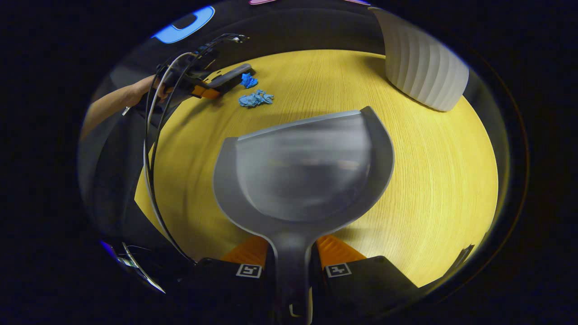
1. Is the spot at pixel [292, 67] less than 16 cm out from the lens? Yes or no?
No
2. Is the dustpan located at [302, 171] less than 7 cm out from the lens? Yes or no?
No
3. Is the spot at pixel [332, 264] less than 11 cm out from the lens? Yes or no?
Yes
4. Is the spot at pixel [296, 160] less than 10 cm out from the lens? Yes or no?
No
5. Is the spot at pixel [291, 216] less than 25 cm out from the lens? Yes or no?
Yes
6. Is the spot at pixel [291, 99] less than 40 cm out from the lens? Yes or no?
Yes
